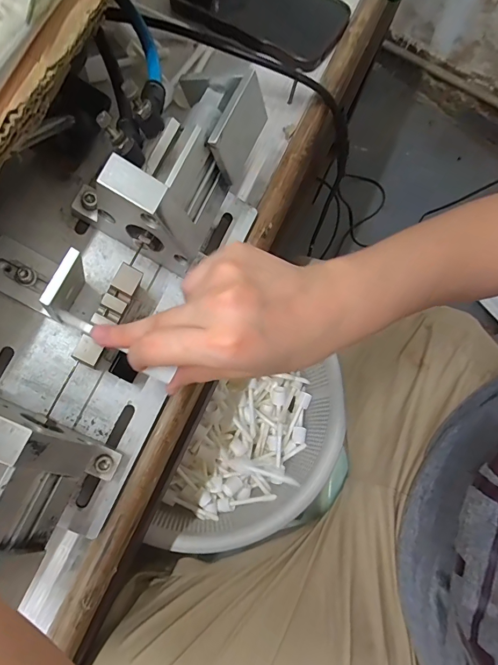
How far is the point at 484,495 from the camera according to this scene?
0.794 ft

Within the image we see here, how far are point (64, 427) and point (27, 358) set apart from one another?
0.054 metres

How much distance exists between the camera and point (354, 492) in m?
0.398

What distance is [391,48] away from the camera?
4.396 ft

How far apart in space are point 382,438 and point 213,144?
328mm

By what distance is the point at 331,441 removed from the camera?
17.97 inches

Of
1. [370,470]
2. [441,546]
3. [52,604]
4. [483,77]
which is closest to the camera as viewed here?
[52,604]

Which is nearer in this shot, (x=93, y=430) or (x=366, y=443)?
(x=93, y=430)

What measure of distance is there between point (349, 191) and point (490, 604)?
121.7cm

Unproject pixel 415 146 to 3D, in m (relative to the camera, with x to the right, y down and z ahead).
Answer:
(0.527, -0.590, 1.341)

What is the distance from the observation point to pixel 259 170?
34.8cm

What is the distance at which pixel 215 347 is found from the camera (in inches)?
7.13

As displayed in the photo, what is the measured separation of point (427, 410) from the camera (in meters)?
0.403

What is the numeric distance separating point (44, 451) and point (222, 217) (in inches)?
8.56

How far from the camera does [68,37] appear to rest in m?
0.199

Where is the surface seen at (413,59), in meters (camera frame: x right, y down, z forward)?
(0.511, -0.855, 1.341)

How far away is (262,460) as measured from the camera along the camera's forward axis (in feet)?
1.667

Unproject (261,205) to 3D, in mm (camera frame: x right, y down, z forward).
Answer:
(9, -107, 336)

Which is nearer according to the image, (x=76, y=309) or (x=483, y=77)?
(x=76, y=309)

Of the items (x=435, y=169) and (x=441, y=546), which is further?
(x=435, y=169)

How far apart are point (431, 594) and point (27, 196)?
16.91 inches

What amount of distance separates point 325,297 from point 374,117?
1.377 metres

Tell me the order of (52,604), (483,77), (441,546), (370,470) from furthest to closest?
1. (483,77)
2. (370,470)
3. (441,546)
4. (52,604)
